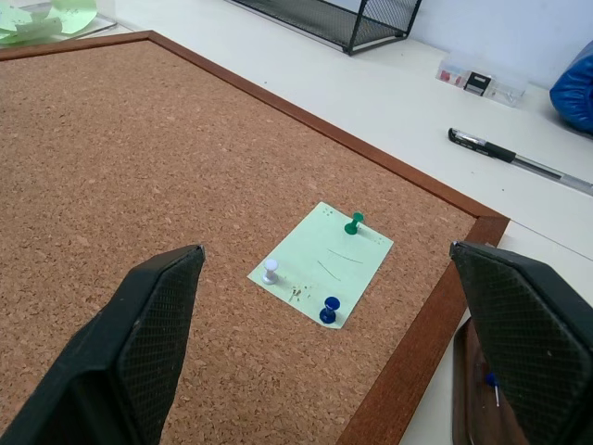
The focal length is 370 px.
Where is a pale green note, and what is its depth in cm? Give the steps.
Location: (324, 261)
Edge pixels: (285, 239), (365, 288)
Size in pixels = √((365 - 285)² + (288 - 239)²) = 94 px
True size ≈ 5.0 cm
Depth = focal length · true size / size in pixels = 370 · 5.0 / 94 = 19.7 cm
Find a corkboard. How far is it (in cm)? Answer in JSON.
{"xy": [136, 157], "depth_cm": 22.8}
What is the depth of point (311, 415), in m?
0.135
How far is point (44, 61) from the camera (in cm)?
29.9
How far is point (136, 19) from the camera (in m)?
0.444
